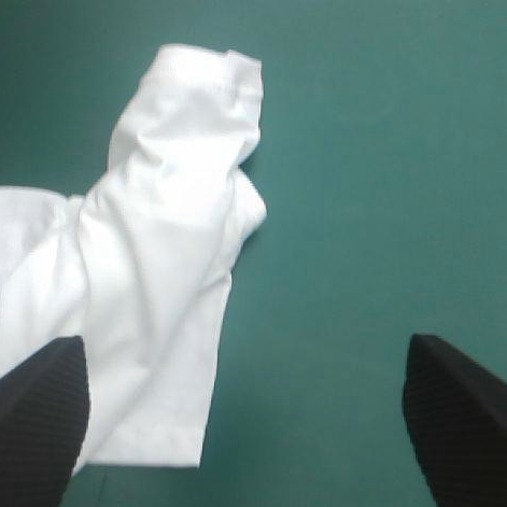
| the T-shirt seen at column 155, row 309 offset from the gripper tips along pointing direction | 6.3 inches. |
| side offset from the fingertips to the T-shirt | Left: 1.9 inches. |
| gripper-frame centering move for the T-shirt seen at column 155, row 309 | Left: 1.9 inches / down: 2.8 inches. |
